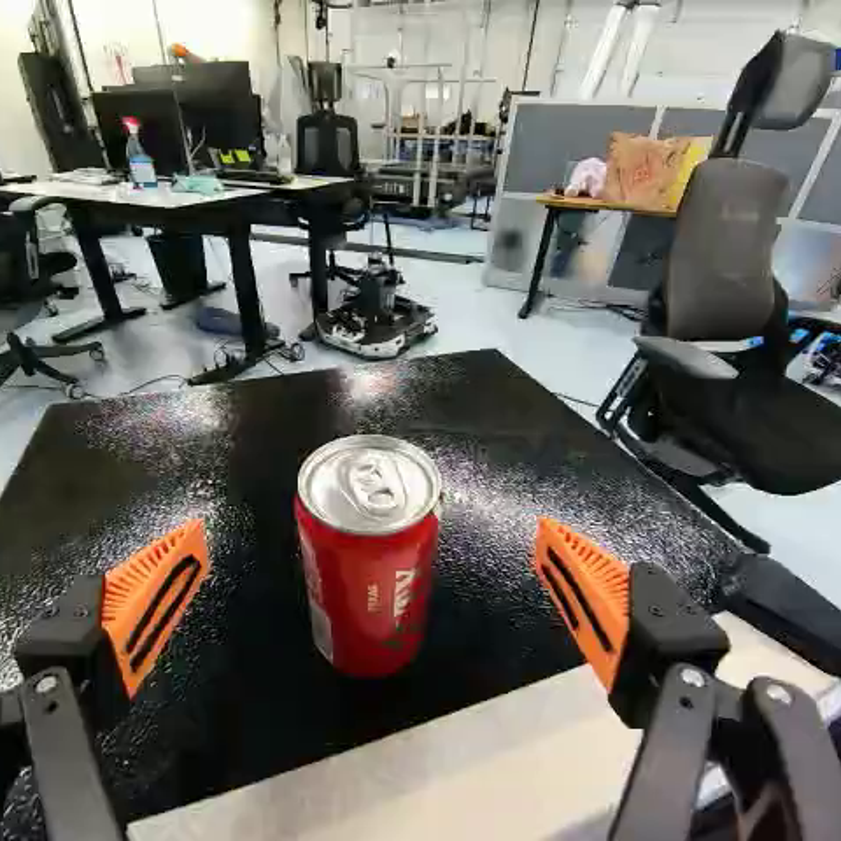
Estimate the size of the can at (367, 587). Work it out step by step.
Physical size ≈ 11.0 cm
Edges: (367, 435), (367, 675)
Apparent size = 675 − 435 = 240 px
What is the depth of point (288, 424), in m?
0.358
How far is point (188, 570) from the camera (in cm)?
16.8
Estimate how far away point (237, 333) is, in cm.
248.8
